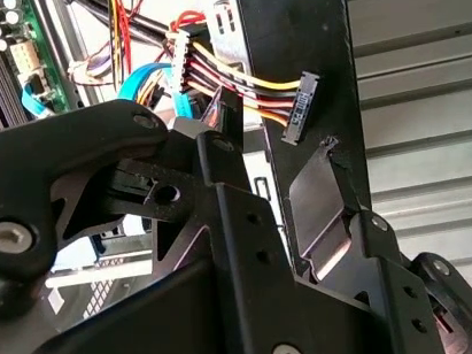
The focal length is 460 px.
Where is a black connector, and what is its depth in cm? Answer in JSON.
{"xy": [301, 109], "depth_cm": 15.4}
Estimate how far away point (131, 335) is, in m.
0.064
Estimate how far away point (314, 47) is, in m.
0.158
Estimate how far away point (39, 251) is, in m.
0.067
